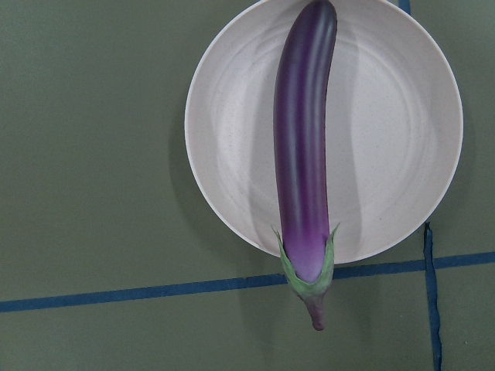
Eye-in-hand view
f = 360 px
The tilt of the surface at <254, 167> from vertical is 88 degrees.
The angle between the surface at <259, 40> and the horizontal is 27 degrees.
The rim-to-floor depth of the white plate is 2.6 cm.
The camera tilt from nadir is 1 degree.
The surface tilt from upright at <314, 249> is 73 degrees.
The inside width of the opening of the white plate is 21.8 cm.
